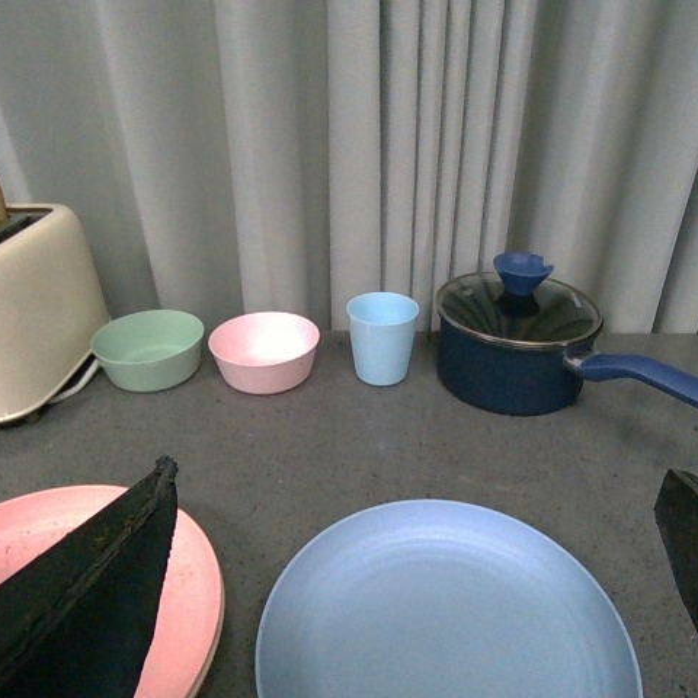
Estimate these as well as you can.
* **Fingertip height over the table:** 27.7 cm.
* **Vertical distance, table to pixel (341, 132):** 23.5 cm.
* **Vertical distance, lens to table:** 34.9 cm.
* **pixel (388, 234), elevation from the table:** 12.5 cm.
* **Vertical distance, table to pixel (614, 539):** 0.0 cm.
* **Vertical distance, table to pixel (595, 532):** 0.0 cm.
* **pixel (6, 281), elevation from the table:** 14.0 cm.
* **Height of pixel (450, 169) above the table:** 20.0 cm.
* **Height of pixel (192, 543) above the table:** 3.8 cm.
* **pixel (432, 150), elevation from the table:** 21.9 cm.
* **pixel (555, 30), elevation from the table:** 33.0 cm.
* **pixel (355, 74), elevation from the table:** 29.1 cm.
